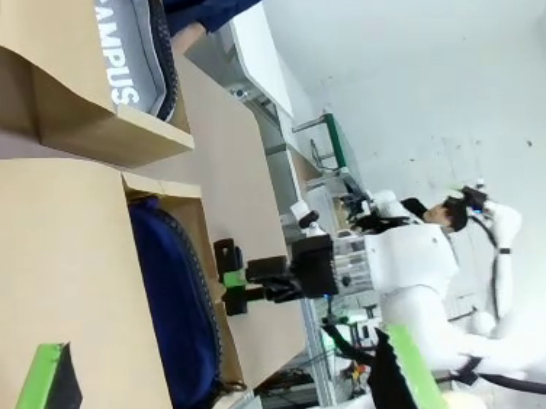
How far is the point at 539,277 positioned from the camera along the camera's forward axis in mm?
3452

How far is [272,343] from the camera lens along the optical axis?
0.996 metres

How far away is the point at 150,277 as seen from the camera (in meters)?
0.493

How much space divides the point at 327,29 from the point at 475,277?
199.4 centimetres

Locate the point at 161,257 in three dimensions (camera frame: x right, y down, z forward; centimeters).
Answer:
(-10.6, 5.1, 49.5)

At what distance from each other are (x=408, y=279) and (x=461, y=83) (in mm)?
3490

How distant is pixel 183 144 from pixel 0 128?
21.4cm

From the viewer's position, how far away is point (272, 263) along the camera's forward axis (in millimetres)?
782

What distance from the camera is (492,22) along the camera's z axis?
3.585m

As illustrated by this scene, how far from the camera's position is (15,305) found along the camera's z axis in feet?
0.904

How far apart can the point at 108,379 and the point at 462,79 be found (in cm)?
399.6

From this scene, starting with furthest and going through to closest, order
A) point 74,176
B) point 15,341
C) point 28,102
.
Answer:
point 28,102, point 74,176, point 15,341

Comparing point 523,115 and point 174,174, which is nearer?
point 174,174

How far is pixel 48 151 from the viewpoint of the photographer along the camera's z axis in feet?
1.533

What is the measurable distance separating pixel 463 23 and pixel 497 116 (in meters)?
0.731

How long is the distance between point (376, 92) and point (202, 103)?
10.626 feet

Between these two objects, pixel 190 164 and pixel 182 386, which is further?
pixel 190 164

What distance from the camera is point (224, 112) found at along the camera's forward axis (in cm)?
109.8

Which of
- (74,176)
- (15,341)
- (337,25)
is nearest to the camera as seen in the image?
(15,341)

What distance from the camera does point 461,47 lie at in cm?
387.5

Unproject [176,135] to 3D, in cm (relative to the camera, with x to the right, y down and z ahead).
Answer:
(-10.4, -7.5, 56.3)

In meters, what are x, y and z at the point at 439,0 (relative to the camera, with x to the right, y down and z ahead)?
(1.160, -1.368, 3.292)

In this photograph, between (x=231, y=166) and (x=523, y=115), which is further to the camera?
(x=523, y=115)
